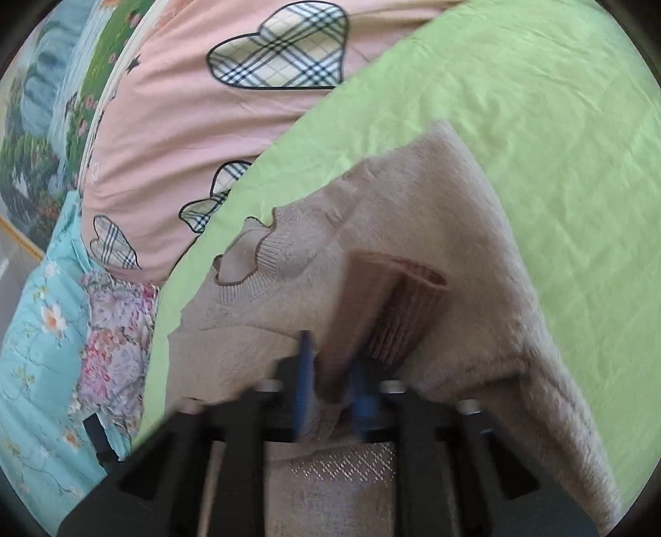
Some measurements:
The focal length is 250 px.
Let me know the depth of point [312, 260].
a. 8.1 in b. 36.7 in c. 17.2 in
a

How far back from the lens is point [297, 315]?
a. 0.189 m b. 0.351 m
a

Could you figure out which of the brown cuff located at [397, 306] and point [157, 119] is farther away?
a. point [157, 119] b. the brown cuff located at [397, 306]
a

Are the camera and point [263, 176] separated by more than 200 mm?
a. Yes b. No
a

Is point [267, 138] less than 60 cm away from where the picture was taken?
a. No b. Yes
b

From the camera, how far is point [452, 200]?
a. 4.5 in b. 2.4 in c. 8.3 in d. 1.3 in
a

